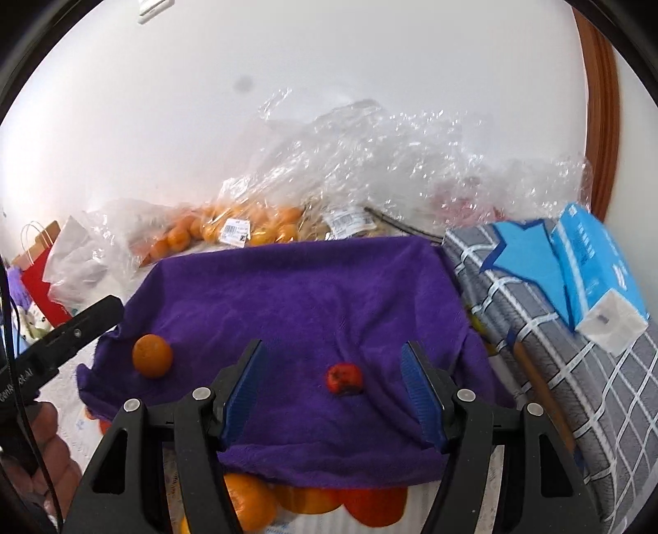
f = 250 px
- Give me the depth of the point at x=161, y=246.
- 13.3 in
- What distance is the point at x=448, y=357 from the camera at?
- 5.9 in
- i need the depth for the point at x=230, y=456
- 4.2 in
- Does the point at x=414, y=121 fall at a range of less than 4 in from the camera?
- no
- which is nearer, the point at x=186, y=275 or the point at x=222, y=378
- the point at x=222, y=378
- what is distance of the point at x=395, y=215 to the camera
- 11.3 in
